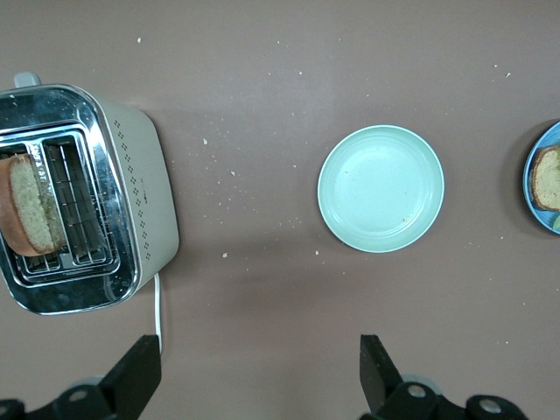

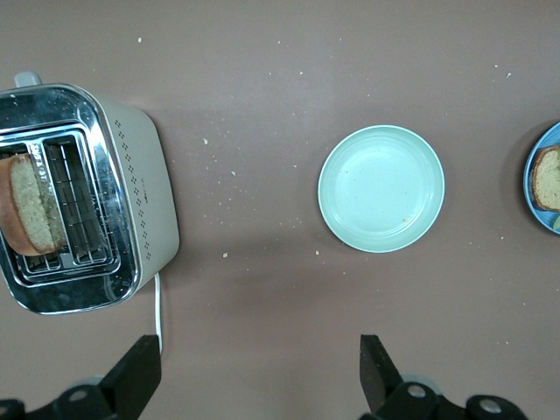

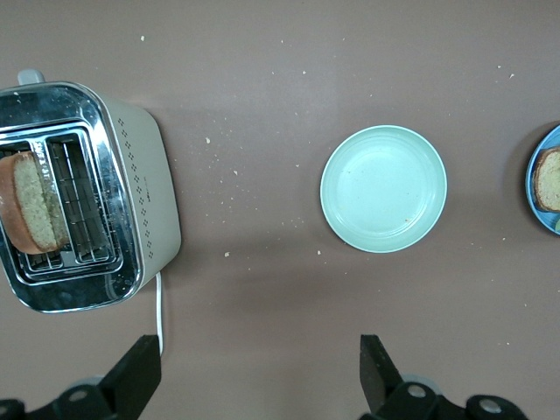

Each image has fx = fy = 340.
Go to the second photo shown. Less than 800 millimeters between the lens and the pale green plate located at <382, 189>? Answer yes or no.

Yes.

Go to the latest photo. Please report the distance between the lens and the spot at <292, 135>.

Approximately 533 millimeters.

